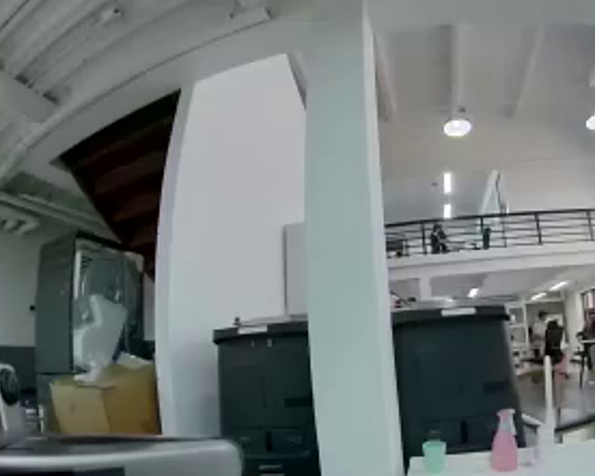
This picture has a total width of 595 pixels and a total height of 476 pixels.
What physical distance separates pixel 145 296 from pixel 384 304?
2.135 m

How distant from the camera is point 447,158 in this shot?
20.684 ft

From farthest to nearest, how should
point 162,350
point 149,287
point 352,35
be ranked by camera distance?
1. point 149,287
2. point 162,350
3. point 352,35

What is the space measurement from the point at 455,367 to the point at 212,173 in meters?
1.665

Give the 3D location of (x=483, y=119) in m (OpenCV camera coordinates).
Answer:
(3.717, -2.727, 6.225)

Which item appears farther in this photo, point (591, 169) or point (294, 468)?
point (591, 169)

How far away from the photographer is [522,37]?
4140 mm

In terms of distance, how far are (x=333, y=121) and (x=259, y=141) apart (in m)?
1.572

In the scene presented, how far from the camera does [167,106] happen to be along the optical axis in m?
2.257

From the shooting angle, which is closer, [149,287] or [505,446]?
[505,446]

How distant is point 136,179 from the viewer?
2728 millimetres

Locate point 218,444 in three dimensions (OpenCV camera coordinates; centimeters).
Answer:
(-4.3, 9.4, 14.0)

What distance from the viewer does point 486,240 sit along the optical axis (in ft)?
19.496

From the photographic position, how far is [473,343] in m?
1.032

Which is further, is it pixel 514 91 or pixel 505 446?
pixel 514 91

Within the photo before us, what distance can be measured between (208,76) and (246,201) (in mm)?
797

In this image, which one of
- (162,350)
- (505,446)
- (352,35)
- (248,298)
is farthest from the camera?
(248,298)

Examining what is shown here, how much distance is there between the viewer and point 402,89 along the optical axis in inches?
240.84

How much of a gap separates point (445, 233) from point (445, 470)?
20.580ft

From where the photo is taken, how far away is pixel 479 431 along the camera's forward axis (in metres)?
0.909

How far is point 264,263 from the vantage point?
93.56 inches

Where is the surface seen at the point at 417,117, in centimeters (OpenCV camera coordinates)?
(234.7, -263.4, 662.1)

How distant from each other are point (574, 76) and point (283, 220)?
5874mm
